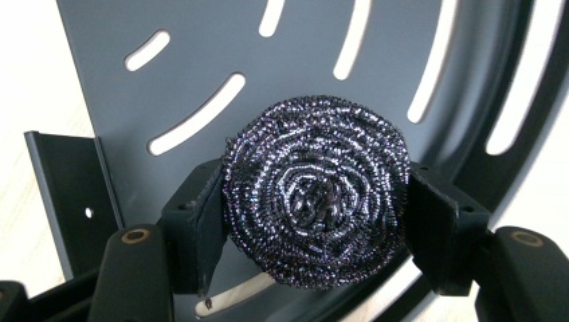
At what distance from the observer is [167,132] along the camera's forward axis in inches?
5.49

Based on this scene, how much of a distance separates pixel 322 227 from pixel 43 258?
14.4 cm

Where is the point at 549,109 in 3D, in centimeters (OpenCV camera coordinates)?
(9.2, -1.8, 10.1)

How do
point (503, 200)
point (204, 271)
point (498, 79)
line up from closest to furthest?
point (204, 271)
point (503, 200)
point (498, 79)

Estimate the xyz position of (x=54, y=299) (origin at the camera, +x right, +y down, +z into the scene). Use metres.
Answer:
(-0.048, 0.029, 0.060)

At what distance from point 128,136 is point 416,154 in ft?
0.454

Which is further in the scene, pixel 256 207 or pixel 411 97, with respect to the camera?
pixel 411 97

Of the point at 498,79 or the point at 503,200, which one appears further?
the point at 498,79

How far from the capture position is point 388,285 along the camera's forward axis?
5.52 inches

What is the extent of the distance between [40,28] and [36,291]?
0.127 meters

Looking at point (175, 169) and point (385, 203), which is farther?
point (175, 169)

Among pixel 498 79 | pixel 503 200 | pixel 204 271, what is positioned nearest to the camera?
pixel 204 271

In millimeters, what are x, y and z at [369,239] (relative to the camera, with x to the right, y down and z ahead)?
(25, 23, 84)

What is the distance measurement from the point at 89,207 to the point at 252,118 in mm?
80

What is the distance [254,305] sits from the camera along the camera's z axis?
0.141 m

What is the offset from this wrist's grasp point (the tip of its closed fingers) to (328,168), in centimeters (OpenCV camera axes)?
(0.2, -0.5, -3.2)

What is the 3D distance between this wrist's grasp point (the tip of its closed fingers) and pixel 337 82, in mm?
54

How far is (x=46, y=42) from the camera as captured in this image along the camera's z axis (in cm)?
13.8

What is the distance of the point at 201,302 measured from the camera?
142 millimetres

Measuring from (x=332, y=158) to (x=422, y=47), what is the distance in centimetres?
9.4

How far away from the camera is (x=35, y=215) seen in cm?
14.1

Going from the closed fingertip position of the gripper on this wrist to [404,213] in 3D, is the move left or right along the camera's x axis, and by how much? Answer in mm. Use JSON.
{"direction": "right", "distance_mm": 26}

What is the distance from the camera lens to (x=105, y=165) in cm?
13.8

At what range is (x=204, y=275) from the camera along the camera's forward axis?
2.88 inches

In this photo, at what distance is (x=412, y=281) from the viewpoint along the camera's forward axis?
0.140m

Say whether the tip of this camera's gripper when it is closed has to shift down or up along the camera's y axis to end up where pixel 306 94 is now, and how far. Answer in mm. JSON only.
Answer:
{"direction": "up", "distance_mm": 39}

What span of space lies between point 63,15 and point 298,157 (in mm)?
140
